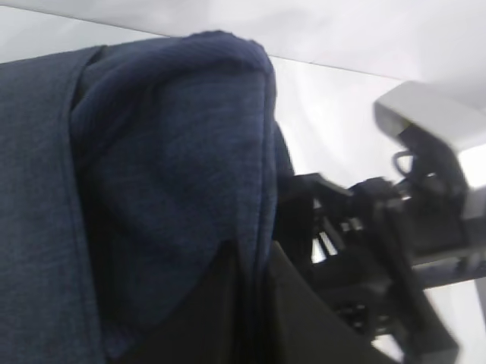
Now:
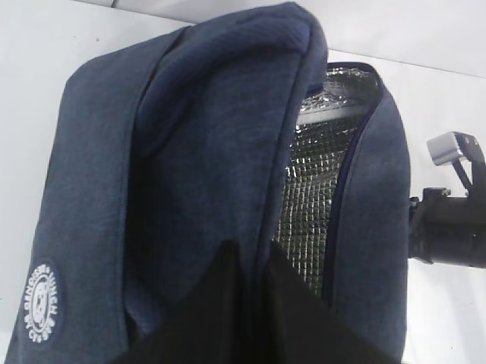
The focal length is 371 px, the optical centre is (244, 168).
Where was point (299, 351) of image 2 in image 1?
on the gripper
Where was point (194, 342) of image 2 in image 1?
on the gripper
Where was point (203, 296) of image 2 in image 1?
on the gripper
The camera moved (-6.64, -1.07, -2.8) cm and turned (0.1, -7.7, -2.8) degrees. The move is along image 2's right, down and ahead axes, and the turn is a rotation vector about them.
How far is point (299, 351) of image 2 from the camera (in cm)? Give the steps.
In image 1: it moves with the camera, so can't triangulate
Depth ≈ 6.3 cm
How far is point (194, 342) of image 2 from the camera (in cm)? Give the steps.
In image 1: it moves with the camera, so can't triangulate
Depth ≈ 6.6 cm
